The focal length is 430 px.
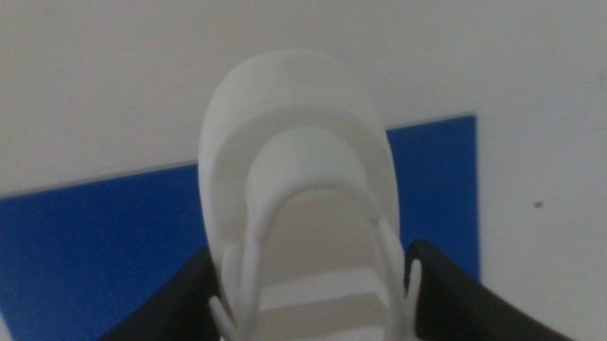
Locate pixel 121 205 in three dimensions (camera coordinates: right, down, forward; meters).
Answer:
(-0.076, 0.013, 0.176)

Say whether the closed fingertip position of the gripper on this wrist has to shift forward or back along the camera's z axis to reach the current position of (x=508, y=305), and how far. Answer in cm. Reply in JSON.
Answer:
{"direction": "back", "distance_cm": 3.4}

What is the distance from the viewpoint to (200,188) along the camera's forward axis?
17.9 centimetres

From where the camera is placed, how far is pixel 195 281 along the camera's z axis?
95mm

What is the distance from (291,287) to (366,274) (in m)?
0.03

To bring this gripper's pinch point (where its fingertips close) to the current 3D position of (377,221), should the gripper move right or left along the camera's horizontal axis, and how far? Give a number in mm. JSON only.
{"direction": "right", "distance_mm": 28}

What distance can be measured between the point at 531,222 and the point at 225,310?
0.15 meters

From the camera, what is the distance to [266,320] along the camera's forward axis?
0.13m

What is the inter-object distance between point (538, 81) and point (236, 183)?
5.41 inches

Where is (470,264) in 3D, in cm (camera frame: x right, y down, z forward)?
(7.8, 4.4, 20.7)

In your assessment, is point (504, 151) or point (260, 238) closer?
point (260, 238)

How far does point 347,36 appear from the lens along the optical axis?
0.18 m

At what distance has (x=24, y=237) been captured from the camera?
171mm

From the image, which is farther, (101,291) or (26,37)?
(101,291)

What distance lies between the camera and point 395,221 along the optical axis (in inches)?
7.88

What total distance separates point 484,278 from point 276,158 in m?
0.12

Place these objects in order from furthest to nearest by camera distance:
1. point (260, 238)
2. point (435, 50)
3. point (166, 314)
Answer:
point (435, 50)
point (260, 238)
point (166, 314)

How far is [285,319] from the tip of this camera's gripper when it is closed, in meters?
0.02

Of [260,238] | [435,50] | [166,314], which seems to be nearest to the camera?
[166,314]

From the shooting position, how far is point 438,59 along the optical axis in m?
0.18

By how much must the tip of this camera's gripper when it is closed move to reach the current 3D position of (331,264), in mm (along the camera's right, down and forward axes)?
(4, 2, 24)

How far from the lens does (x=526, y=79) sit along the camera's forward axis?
18.8 cm

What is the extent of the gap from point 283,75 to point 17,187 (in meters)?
0.11

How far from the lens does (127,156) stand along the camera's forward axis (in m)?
0.17

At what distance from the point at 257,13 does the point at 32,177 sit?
10.9cm

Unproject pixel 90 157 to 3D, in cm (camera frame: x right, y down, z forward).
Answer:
(-8.6, -0.6, 17.0)

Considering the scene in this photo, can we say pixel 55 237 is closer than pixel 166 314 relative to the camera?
No
